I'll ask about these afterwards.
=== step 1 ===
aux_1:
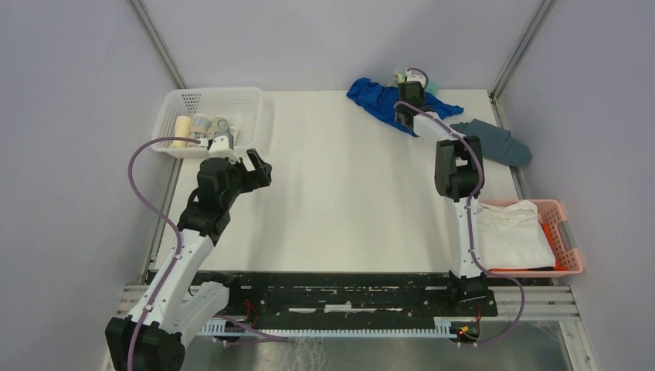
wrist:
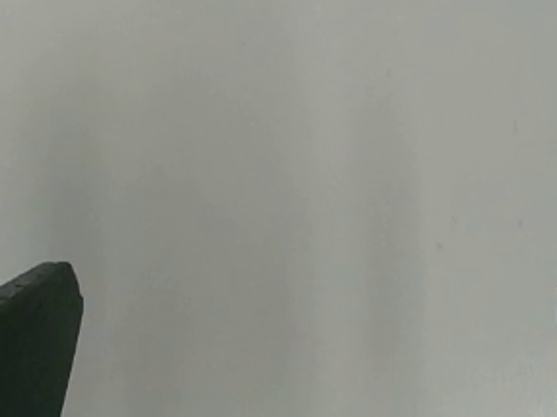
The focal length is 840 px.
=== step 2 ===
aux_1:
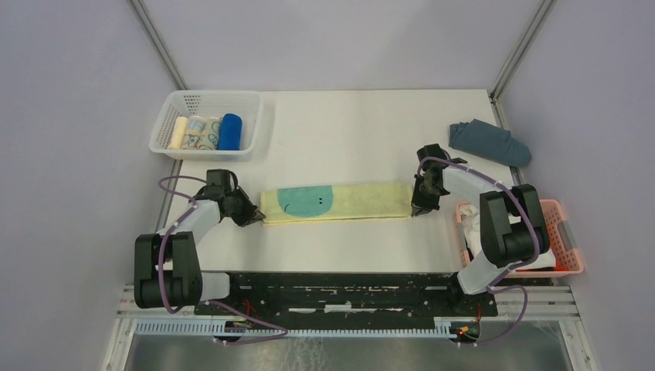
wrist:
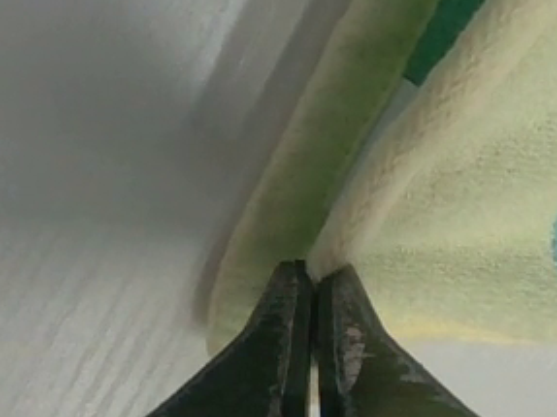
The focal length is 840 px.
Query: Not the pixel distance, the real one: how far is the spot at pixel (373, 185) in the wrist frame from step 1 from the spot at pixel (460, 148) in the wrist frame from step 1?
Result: 4.8 cm
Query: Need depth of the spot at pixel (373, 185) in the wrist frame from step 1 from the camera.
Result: 36.4 cm
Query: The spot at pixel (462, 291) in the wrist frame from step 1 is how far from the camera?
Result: 36.4 cm
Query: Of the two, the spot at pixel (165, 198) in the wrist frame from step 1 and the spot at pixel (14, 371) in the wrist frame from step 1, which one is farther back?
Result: the spot at pixel (165, 198) in the wrist frame from step 1
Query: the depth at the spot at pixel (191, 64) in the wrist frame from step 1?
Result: 35.4 cm
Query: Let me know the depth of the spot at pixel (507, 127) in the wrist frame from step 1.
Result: 38.9 cm
